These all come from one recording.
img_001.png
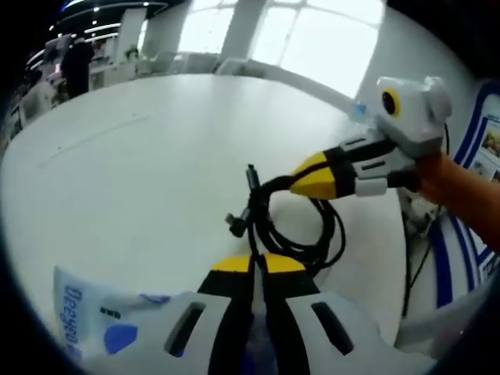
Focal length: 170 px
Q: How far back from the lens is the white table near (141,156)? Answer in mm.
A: Around 190 millimeters.
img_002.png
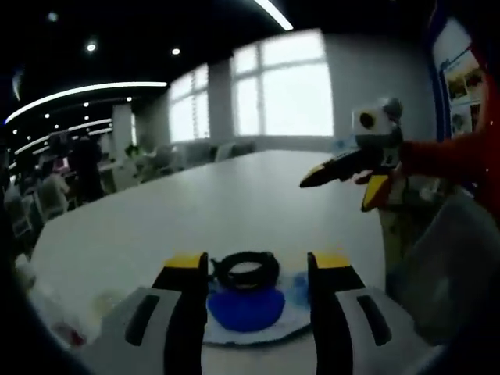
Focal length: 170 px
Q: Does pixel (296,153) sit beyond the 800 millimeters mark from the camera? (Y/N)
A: Y.
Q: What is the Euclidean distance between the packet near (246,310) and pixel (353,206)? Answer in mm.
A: About 454 millimeters apart.
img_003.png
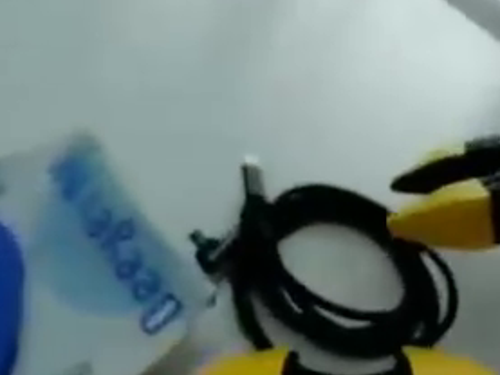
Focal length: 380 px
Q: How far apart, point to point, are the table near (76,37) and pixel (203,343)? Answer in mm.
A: Somewhere around 223 millimeters.
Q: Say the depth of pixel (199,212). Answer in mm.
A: 178 millimeters from the camera.
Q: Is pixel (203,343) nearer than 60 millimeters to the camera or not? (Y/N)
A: N.
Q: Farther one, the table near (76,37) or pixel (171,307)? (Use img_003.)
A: It's the table near (76,37).
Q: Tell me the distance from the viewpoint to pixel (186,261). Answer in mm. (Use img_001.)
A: Around 118 millimeters.
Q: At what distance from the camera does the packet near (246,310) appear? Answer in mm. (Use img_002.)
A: Roughly 180 millimeters from the viewpoint.
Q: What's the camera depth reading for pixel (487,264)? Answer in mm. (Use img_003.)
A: 223 millimeters, roughly.
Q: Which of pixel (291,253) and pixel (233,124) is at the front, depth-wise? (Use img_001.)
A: Pixel (291,253), by the look of it.
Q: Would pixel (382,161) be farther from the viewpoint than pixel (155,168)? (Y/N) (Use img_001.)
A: N.
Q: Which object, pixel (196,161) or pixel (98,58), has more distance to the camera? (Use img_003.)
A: Pixel (98,58) is deeper.
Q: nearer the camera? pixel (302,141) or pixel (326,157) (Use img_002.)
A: The nearer one is pixel (326,157).
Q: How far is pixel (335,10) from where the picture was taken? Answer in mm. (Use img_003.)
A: Close to 502 millimeters.
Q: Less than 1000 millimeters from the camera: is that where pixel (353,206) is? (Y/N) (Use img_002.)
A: Y.
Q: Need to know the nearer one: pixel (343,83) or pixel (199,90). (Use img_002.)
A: That would be pixel (343,83).
